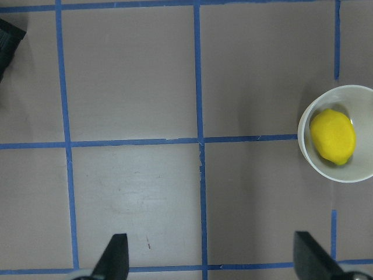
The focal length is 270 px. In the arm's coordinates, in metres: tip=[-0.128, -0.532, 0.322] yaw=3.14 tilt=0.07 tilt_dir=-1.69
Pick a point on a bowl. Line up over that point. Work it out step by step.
Bowl: at (351, 173)
Going straight down, the gripper lands at: (195, 165)
Gap right in the picture ~ 0.253 m
Gap up in the picture ~ -0.013 m
Picture right, in the arm's axes = (cos(yaw), sin(yaw)) = (cos(3.14), sin(3.14)) = (-1.000, 0.002)
Picture up, in the arm's axes = (-sin(yaw), cos(yaw)) = (-0.002, -1.000)
Move = gap right * picture right + gap up * picture up = 0.253 * (-1.000, 0.002) + (-0.013) * (-0.002, -1.000) = (-0.253, 0.014) m
New position = tip + move = (-0.128, -0.532) + (-0.253, 0.014) = (-0.381, -0.518) m
Distance to move = sqrt((-0.253)**2 + 0.014**2) = 0.253 m
Lined up already (within 0.02 m)? 0.253 >= 0.02, so no
